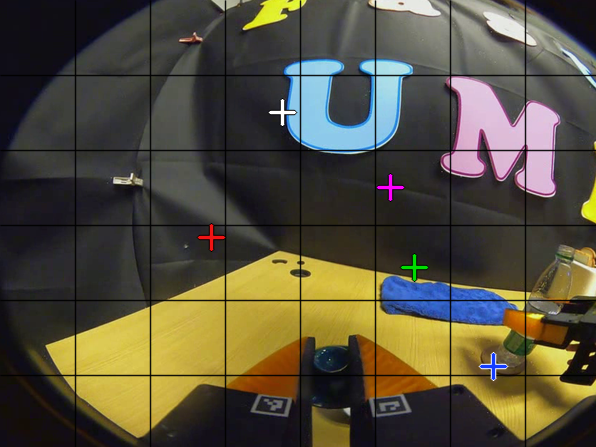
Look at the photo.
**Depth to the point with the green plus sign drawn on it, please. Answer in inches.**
21.6 inches

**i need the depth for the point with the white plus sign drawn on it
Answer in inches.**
21.5 inches

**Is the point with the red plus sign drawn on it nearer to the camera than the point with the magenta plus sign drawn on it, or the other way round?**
The point with the magenta plus sign drawn on it

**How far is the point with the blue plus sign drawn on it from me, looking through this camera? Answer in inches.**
6.9 inches

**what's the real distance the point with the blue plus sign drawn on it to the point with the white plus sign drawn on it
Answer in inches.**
30.2 inches

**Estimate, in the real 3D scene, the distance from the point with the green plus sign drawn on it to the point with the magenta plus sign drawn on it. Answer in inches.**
10.1 inches

